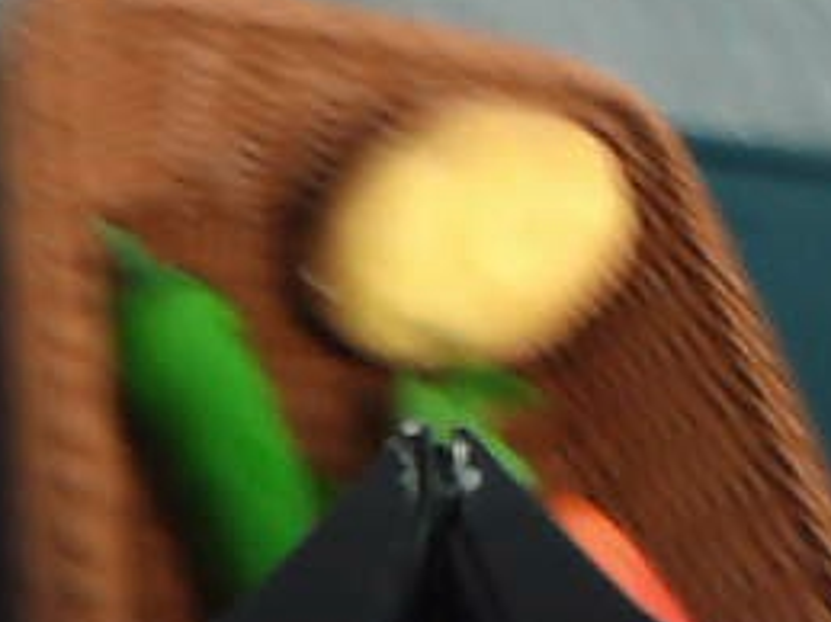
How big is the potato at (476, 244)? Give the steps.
True span ≈ 7.0 cm
Edges: (376, 144), (567, 334)
Span in the image = sqrt((567 - 376)^2 + (334 - 144)^2) = 269 px
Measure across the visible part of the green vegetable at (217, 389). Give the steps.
True span ≈ 3.0 cm
Edges: (134, 425), (264, 369)
Span in the image = sqrt((264 - 134)^2 + (425 - 369)^2) = 142 px
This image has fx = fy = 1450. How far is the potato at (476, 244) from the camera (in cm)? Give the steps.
Distance from the camera = focal length * true span / span in the image = 1450 * 7.0 / 269 = 37.7 cm
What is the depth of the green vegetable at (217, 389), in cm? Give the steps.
Distance from the camera = focal length * true span / span in the image = 1450 * 3.0 / 142 = 30.6 cm
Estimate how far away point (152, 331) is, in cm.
31.3
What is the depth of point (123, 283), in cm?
32.4
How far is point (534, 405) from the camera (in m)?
0.391
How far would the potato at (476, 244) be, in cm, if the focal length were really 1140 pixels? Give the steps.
Distance from the camera = focal length * true span / span in the image = 1140 * 7.0 / 269 = 29.7 cm
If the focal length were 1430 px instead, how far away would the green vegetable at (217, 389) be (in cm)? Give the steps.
Distance from the camera = focal length * true span / span in the image = 1430 * 3.0 / 142 = 30.2 cm
